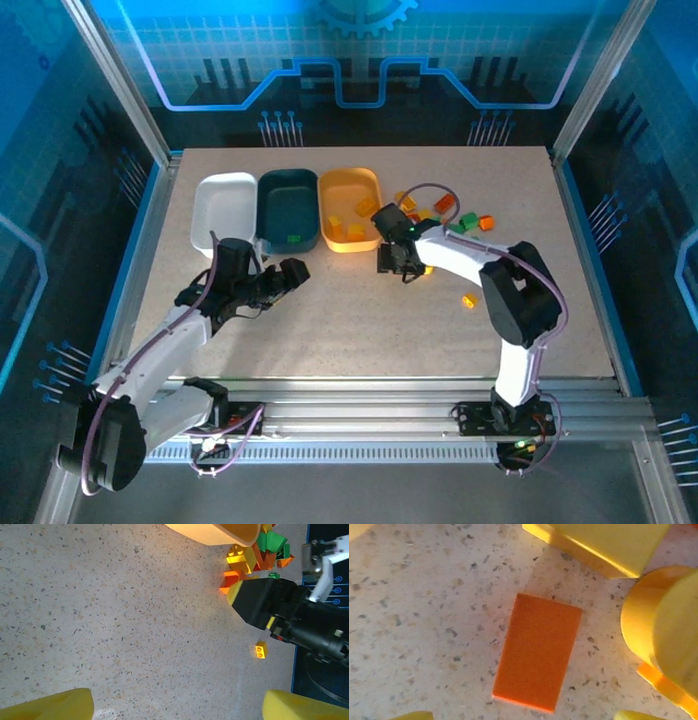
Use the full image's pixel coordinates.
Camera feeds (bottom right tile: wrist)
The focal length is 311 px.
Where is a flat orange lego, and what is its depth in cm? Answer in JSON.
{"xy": [537, 650], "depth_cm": 8.8}
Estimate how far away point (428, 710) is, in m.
0.124
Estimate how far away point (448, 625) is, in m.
0.121
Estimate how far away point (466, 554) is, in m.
0.117
